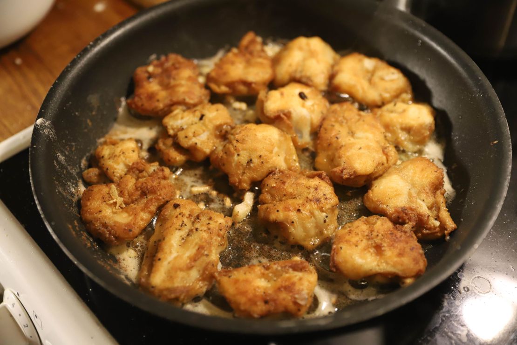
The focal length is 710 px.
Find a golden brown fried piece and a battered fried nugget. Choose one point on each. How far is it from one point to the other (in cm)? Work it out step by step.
Golden brown fried piece: pixel (184, 251), depth ≈ 41.8 cm
Battered fried nugget: pixel (269, 287), depth ≈ 40.1 cm
Difference across the image ≈ 5.3 cm
Depth difference = 41.8 − 40.1 = 1.7 cm
Straight-line distance = √(difference across the image² + depth difference²) = √(5.3² + 1.7²) = 5.6 cm
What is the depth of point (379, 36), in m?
0.52
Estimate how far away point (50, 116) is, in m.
0.44
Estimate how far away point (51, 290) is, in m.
0.42
